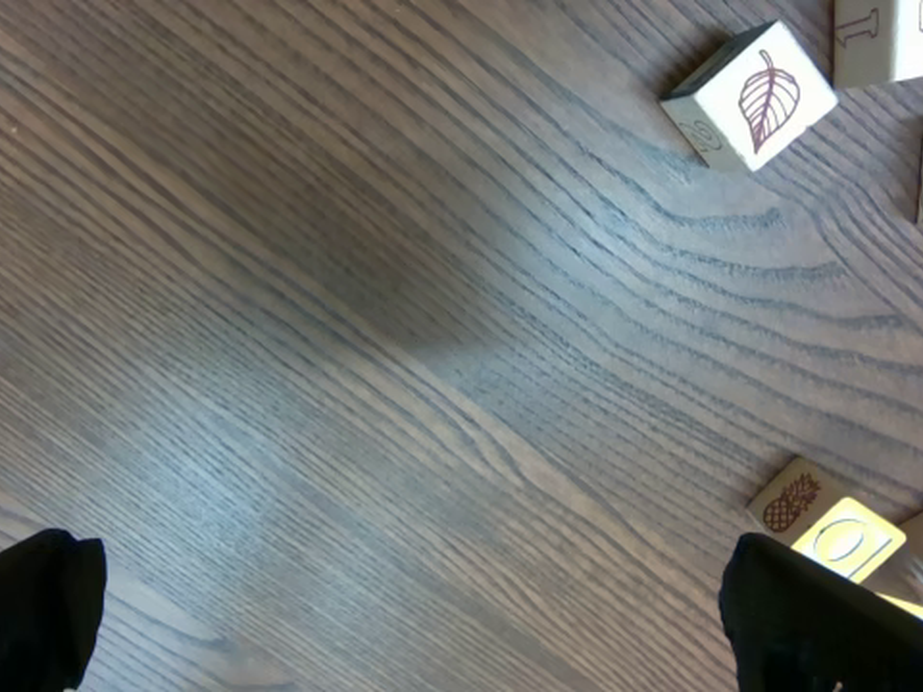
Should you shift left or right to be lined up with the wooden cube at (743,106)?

right

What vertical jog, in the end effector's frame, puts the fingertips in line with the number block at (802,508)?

7.9 cm down

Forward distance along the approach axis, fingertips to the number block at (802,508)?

about 10.6 cm

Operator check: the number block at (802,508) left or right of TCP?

right

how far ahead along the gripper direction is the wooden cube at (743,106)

about 12.0 cm

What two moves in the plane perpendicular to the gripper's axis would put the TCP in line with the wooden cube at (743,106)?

10.2 cm right, 5.6 cm up

